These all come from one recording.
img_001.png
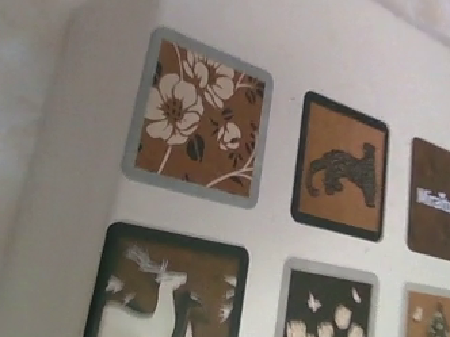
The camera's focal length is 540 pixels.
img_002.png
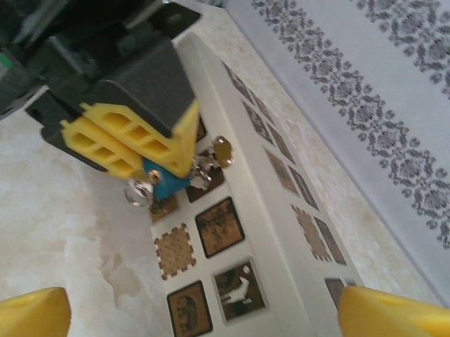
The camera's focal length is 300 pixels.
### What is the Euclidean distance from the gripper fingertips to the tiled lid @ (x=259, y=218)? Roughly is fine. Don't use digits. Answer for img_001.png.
Five centimetres.

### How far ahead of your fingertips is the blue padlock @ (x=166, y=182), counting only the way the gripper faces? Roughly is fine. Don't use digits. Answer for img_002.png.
Eight centimetres.

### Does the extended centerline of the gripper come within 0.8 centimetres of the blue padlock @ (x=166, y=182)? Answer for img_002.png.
No.

